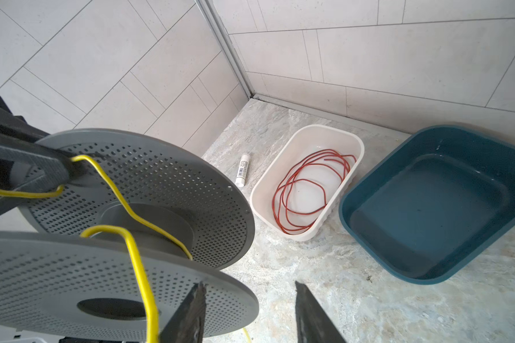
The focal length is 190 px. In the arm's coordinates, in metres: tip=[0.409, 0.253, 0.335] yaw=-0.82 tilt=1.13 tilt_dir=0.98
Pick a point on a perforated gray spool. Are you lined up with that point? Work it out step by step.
Perforated gray spool: at (23, 271)
Where the gripper would land if it went straight down: (326, 321)
Gap right in the image ≈ -0.084 m
Gap up in the image ≈ 0.008 m
Image right, in the arm's axes = (cos(yaw), sin(yaw)) = (cos(-0.82), sin(-0.82)) = (0.682, -0.731)
Image up, in the arm's axes = (-sin(yaw), cos(yaw)) = (0.731, 0.682)
Move = gap right × image right + gap up × image up = -0.084 × (0.682, -0.731) + 0.008 × (0.731, 0.682) = (-0.051, 0.067) m
Goal = tip + move = (0.409, 0.253) + (-0.051, 0.067) = (0.358, 0.320) m
Length of the move = √((-0.051)² + 0.067²) = 0.084 m
Lined up (within 0.02 m)? 0.084 ≥ 0.02, so no
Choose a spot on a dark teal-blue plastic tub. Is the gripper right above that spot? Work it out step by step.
Dark teal-blue plastic tub: at (448, 192)
Where the gripper would land if it went straight down: (326, 321)
Gap right in the image ≈ 0.241 m
Gap up in the image ≈ 0.170 m
Image right, in the arm's axes = (cos(yaw), sin(yaw)) = (cos(-0.82), sin(-0.82)) = (0.682, -0.731)
Image up, in the arm's axes = (-sin(yaw), cos(yaw)) = (0.731, 0.682)
Move = gap right × image right + gap up × image up = 0.241 × (0.682, -0.731) + 0.170 × (0.731, 0.682) = (0.289, -0.060) m
Goal = tip + move = (0.409, 0.253) + (0.289, -0.060) = (0.698, 0.193) m
Length of the move = √(0.289² + (-0.060)²) = 0.295 m
Lined up (within 0.02 m)? 0.295 ≥ 0.02, so no
